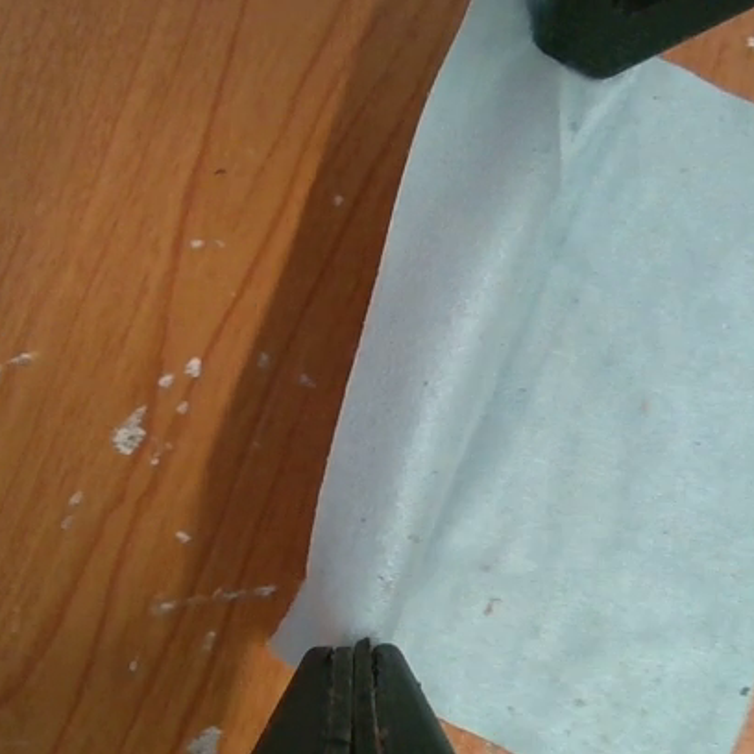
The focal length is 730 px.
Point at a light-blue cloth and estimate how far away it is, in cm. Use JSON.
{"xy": [638, 278], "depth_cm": 13.9}
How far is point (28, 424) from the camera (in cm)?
13.1
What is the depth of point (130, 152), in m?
0.140
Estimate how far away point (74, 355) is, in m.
0.133
